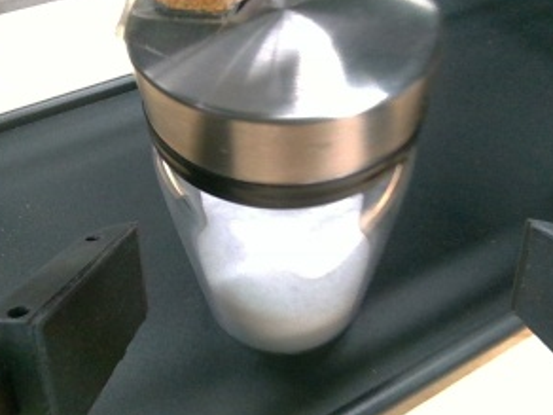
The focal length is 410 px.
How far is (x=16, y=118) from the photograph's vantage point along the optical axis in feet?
0.690

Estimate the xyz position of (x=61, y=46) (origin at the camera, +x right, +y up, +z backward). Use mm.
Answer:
(-146, 109, -282)

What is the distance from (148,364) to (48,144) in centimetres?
12.7

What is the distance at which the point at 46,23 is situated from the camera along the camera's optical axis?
11.85 inches

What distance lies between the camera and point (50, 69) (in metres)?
0.267

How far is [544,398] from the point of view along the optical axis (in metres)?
0.112

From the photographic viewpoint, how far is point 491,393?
11.4 cm

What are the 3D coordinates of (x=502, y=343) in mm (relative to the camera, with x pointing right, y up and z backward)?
(71, -43, -126)

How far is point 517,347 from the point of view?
12.4 cm

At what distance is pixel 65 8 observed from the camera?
12.37 inches

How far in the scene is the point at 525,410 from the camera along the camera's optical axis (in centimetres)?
11.1

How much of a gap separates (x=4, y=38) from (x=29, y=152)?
5.75 inches

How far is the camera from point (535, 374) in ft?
0.382

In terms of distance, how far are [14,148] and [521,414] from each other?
0.769 ft

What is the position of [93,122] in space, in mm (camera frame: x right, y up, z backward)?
(-93, 43, -211)
